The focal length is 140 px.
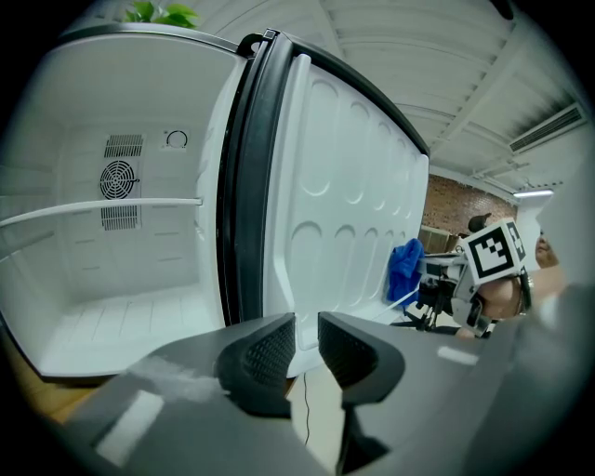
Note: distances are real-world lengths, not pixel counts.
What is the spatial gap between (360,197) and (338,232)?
61 mm

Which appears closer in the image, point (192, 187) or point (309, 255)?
point (309, 255)

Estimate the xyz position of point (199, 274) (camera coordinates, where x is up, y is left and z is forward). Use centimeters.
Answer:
(-8.2, 25.7, 29.9)

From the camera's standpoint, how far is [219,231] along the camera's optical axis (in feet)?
0.479

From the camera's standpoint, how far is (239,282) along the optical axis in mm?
127

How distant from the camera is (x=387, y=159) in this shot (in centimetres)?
19.4

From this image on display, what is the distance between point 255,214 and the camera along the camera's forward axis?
11.6 cm

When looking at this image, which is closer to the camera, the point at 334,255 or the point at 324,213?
the point at 324,213

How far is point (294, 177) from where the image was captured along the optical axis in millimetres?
134

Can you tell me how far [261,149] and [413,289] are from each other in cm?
34.3

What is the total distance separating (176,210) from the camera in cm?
24.7

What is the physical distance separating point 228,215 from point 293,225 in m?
0.065

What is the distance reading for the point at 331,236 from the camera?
0.582 ft

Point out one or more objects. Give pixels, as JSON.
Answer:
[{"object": "fridge", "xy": [121, 270]}]

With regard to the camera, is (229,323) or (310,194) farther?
(229,323)

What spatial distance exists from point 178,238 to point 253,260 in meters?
0.277

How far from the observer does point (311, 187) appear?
147 mm

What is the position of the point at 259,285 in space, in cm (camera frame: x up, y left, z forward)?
(-4.6, 4.4, 13.8)
